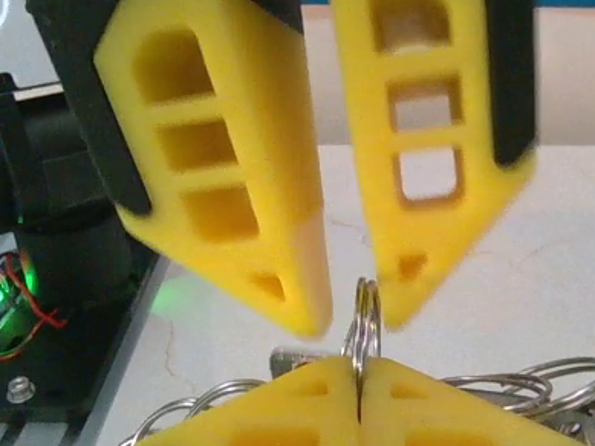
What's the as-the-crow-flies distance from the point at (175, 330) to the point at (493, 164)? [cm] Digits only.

32.0

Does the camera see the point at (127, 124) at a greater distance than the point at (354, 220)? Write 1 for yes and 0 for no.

0

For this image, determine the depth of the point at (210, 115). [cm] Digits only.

8.5

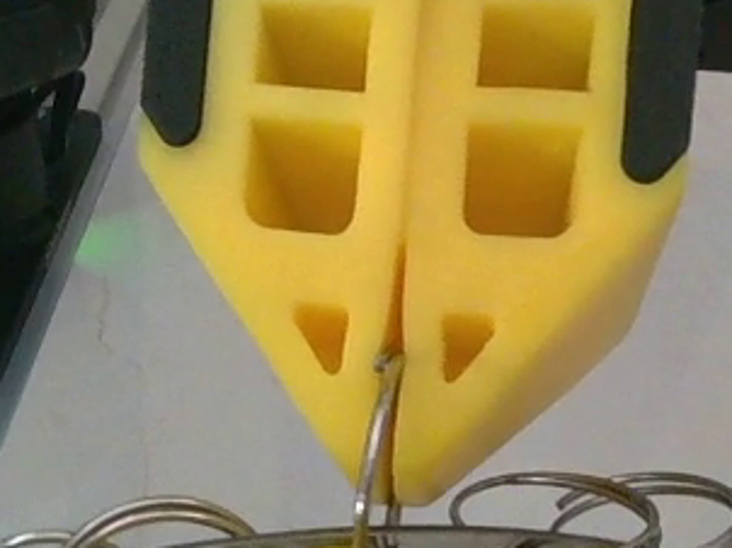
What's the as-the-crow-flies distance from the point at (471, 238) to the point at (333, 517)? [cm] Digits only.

27.1

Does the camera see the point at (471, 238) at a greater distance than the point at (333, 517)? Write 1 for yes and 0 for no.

0

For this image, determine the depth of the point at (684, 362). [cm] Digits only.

41.7

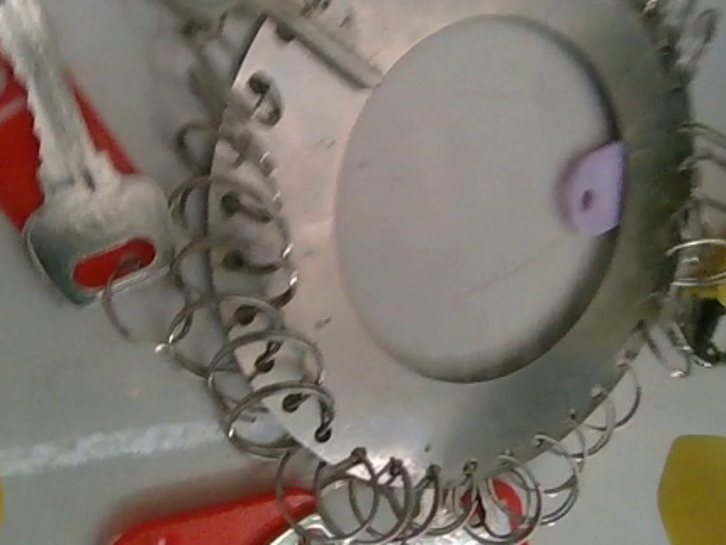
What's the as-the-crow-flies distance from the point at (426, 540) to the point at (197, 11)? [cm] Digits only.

14.0

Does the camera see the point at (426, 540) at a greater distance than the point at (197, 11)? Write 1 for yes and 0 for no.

1

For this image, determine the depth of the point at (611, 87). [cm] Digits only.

17.3

